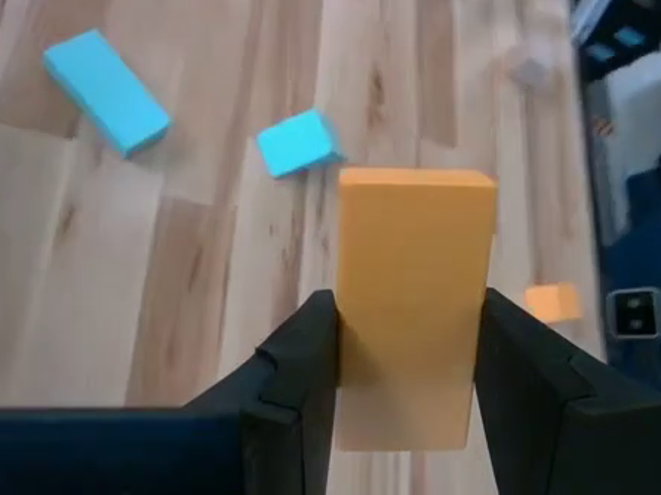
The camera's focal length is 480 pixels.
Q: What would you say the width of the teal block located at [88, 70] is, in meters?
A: About 0.031 meters.
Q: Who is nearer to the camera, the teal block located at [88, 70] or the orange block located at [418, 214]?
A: The orange block.
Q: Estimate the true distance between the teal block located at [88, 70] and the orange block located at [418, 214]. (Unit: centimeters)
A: About 22.7 centimeters.
